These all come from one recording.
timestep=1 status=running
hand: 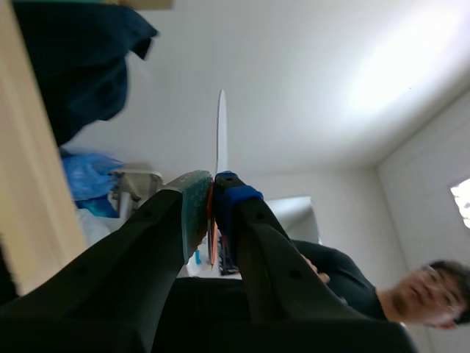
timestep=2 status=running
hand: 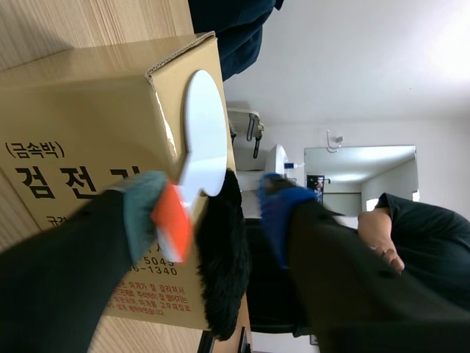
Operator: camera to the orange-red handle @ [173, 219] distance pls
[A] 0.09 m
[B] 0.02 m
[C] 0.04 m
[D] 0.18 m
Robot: [A] 0.09 m
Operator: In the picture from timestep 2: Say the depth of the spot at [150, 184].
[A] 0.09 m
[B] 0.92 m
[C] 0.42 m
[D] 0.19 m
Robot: [A] 0.09 m
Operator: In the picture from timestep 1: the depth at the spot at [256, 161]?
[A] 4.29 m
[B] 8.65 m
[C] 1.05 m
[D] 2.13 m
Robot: [D] 2.13 m
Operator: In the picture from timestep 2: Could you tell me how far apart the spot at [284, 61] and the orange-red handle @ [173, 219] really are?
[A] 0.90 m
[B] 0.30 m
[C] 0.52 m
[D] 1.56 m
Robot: [D] 1.56 m
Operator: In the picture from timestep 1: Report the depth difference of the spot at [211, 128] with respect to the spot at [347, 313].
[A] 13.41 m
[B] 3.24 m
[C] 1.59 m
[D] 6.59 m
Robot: [C] 1.59 m
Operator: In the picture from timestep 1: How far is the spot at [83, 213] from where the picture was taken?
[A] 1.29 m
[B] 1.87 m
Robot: [B] 1.87 m
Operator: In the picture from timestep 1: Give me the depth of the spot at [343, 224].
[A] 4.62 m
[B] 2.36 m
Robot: [B] 2.36 m
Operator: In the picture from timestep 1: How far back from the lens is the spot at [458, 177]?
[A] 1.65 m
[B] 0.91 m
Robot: [A] 1.65 m
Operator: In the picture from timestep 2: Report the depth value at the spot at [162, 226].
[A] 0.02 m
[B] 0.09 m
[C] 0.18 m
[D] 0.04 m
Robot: [B] 0.09 m
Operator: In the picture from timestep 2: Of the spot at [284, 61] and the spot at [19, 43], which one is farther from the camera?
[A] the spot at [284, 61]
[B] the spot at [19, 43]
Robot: [A] the spot at [284, 61]
